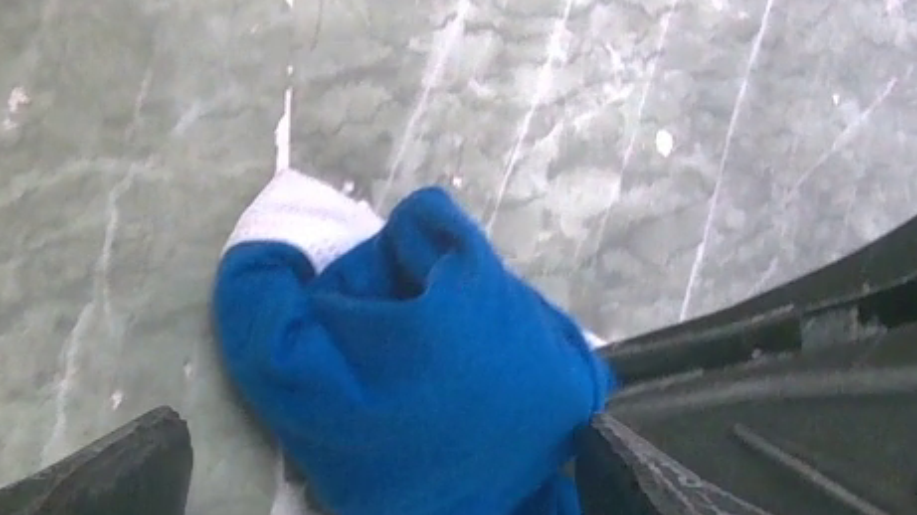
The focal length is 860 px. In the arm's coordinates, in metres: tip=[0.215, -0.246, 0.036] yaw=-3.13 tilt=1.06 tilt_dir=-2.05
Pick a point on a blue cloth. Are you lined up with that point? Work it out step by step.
Blue cloth: at (422, 378)
Spot straight below the gripper: (376, 424)
Error right in the picture ≈ 0.002 m
Error up in the picture ≈ 0.009 m
Picture right, in the arm's axes = (cos(yaw), sin(yaw)) = (cos(-3.13), sin(-3.13)) = (-1.000, -0.012)
Picture up, in the arm's axes = (-sin(yaw), cos(yaw)) = (0.012, -1.000)
Move = error right · picture right + error up · picture up = 0.002 · (-1.000, -0.012) + 0.009 · (0.012, -1.000) = (-0.002, -0.009) m
Goal = tip + move = (0.215, -0.246) + (-0.002, -0.009) = (0.213, -0.255) m
Distance to move = √((-0.002)² + (-0.009)²) = 0.009 m
Lined up (within 0.02 m)? 0.009 < 0.02, so yes
